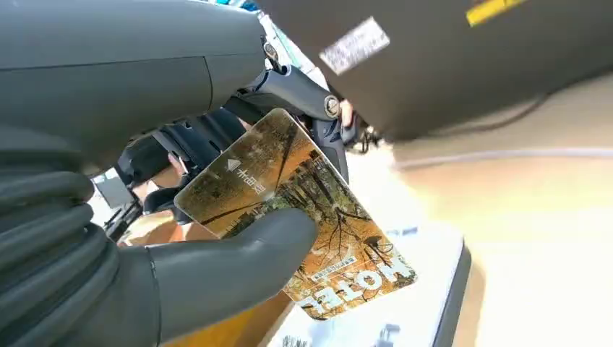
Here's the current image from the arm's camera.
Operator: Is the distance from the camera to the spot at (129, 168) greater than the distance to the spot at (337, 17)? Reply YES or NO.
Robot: YES
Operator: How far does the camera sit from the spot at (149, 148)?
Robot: 0.898 m, roughly.
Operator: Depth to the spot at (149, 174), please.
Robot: Somewhere near 0.903 m.
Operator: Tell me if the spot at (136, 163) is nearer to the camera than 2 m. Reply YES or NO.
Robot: YES
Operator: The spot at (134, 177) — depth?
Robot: Approximately 0.927 m.
